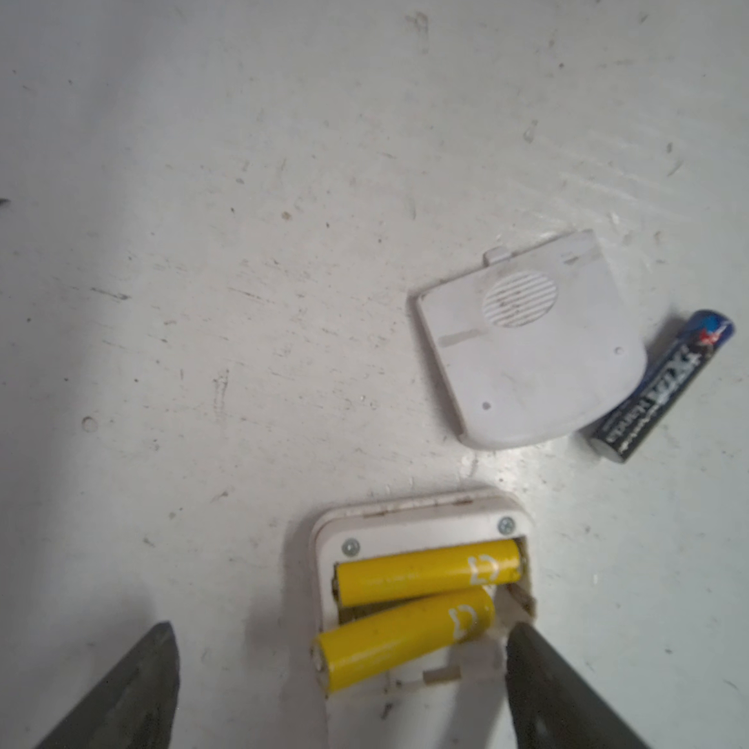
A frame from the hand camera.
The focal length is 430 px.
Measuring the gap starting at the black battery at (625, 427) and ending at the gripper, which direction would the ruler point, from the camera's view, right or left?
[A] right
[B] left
B
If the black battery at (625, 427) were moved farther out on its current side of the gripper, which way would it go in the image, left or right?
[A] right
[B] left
A
